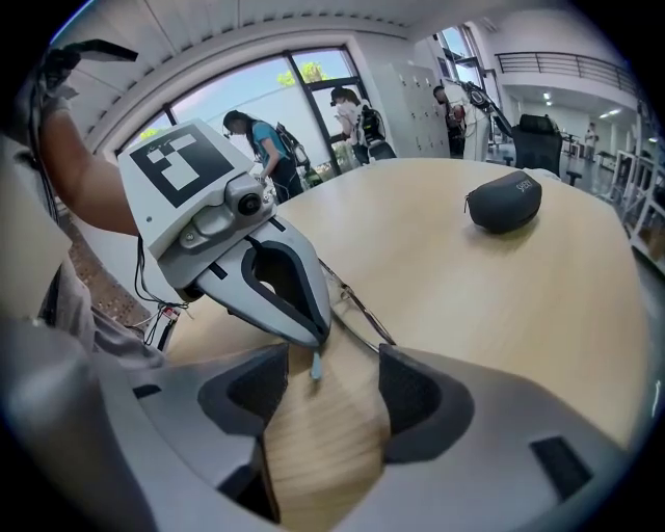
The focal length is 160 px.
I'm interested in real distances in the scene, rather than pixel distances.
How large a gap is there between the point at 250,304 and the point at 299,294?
50mm

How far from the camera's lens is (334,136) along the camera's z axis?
1.911m

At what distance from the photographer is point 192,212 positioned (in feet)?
0.296

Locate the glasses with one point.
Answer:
(358,311)

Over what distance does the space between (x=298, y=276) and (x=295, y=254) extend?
2.3cm

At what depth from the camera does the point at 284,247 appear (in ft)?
0.480

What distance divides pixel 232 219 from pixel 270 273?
81 mm

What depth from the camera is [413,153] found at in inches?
70.87

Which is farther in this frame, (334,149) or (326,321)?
(334,149)

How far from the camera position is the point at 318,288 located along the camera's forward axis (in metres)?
0.150

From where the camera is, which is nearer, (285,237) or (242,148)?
(285,237)

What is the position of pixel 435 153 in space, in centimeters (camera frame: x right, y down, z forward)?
(160.7, -178.7, 185.2)

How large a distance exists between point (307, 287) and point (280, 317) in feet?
0.123

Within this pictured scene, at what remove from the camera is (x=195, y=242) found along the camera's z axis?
93 mm

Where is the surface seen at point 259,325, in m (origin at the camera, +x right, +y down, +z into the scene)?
(-0.056, 0.044, 0.112)

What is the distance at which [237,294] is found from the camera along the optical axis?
10.9cm

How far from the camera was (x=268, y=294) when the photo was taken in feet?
0.401

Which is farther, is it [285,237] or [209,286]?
[285,237]
